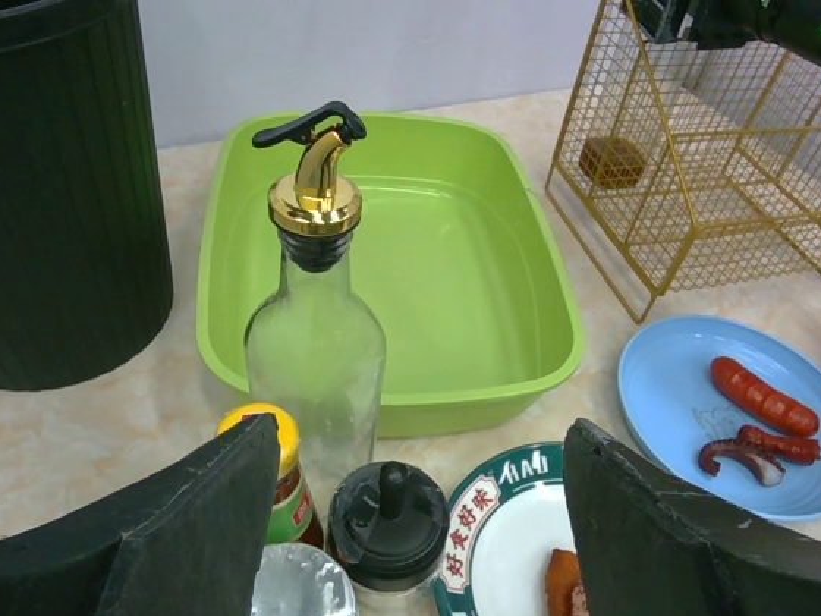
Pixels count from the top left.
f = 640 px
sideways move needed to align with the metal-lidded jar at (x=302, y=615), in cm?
Left by 4 cm
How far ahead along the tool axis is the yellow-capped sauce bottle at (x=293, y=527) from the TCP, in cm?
4 cm
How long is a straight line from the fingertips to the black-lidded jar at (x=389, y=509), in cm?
17 cm
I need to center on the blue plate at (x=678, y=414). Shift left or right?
Right
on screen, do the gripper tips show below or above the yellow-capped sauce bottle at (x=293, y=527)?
Above
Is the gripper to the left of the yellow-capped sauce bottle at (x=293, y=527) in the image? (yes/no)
No
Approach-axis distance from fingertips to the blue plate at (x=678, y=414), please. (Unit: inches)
8 in
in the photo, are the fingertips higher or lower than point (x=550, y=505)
Higher
